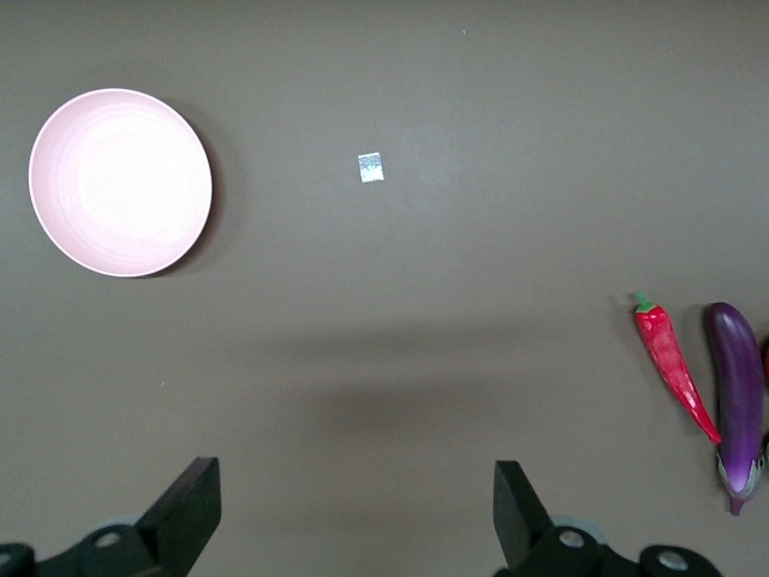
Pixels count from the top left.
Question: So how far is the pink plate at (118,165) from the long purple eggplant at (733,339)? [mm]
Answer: 701 millimeters

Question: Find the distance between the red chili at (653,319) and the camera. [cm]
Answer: 50 centimeters

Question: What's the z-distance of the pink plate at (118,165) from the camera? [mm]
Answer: 515 millimeters

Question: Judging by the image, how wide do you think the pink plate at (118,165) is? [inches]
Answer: 8 inches

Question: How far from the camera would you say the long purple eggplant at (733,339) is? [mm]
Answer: 497 millimeters

